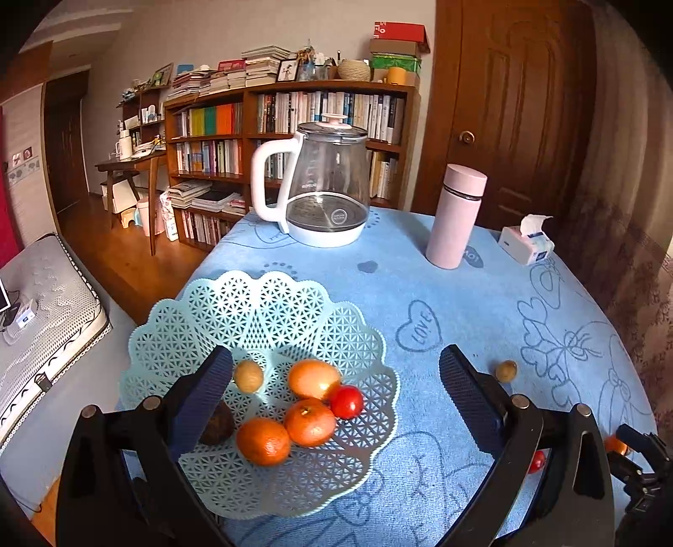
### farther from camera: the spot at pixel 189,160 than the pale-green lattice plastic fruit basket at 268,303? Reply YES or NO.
YES

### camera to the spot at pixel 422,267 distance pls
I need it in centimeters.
~38.9 centimeters

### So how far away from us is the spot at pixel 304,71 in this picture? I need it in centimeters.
~91.1 centimeters

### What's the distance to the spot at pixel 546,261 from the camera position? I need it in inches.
~17.8 inches

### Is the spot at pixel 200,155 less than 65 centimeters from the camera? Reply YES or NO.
NO

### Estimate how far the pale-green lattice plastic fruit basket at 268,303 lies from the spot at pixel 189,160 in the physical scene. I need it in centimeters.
~175.4 centimeters

